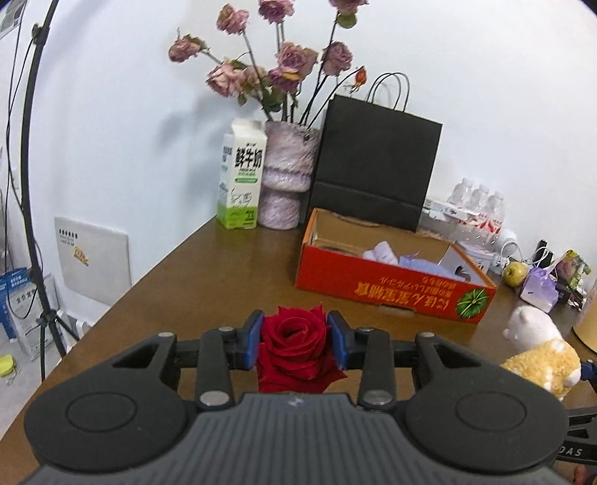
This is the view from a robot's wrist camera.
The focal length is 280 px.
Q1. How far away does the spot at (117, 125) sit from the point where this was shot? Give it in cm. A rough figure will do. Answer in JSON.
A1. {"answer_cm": 68}

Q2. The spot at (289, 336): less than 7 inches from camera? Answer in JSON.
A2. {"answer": true}

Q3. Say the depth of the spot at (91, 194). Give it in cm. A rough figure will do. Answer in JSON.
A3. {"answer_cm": 77}

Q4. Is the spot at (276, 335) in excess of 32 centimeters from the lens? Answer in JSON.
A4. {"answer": false}

